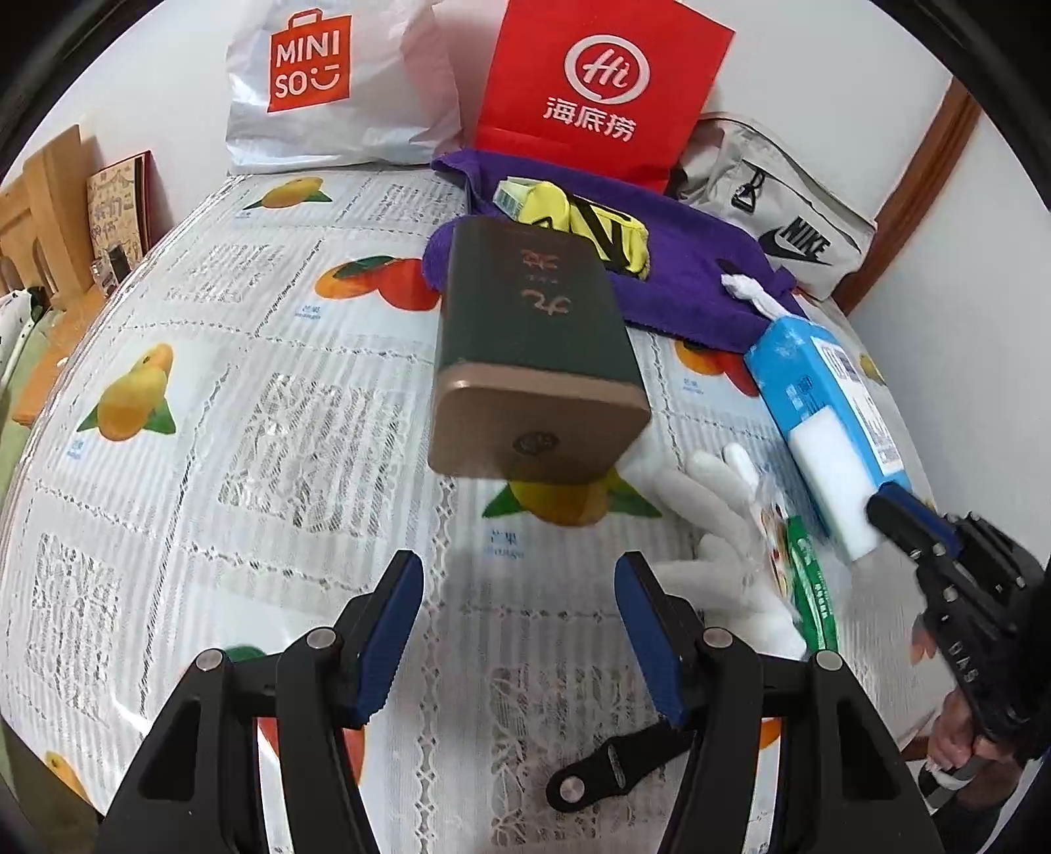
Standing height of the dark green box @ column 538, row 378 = 6.2 centimeters.
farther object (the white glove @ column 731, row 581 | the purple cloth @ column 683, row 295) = The purple cloth.
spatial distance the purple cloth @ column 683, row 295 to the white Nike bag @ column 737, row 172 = 30.7 centimeters.
